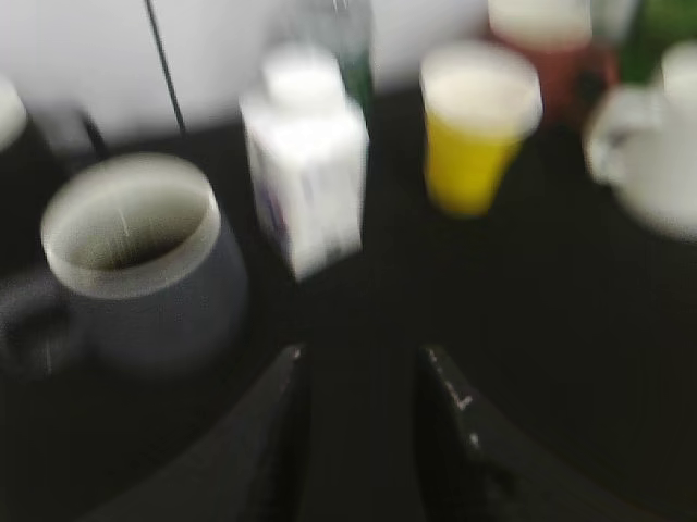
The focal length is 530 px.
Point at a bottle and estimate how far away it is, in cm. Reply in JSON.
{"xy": [303, 125], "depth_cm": 27.4}
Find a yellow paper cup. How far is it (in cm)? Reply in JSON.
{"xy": [482, 98], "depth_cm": 35.5}
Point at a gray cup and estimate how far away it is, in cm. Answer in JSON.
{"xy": [144, 288], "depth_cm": 23.0}
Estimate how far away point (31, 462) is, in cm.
25.4
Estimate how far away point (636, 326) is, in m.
0.31
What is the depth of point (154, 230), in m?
0.28
